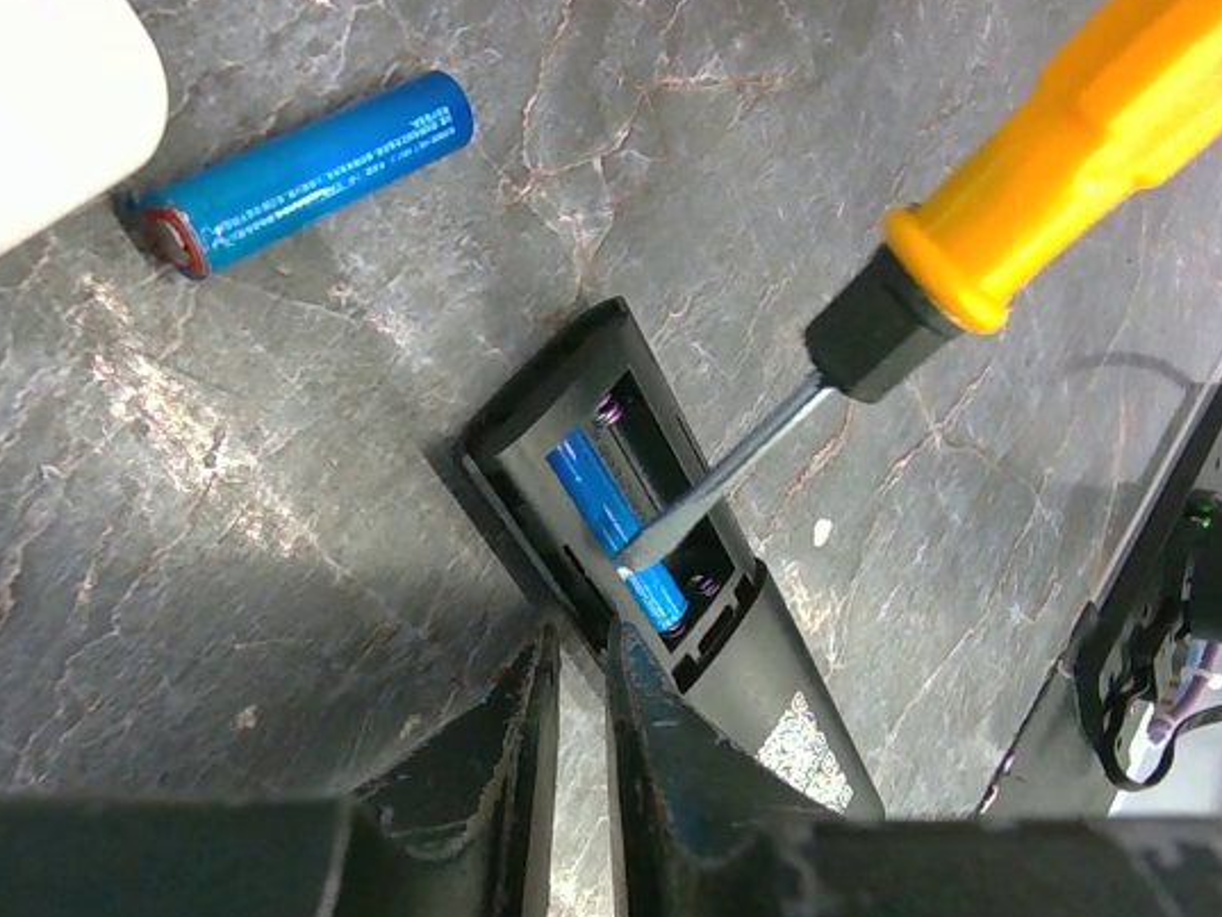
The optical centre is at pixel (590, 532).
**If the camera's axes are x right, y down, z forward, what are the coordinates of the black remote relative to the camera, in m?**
0.033, 0.031, 0.175

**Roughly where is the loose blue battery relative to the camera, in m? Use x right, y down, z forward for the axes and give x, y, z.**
-0.033, -0.043, 0.103

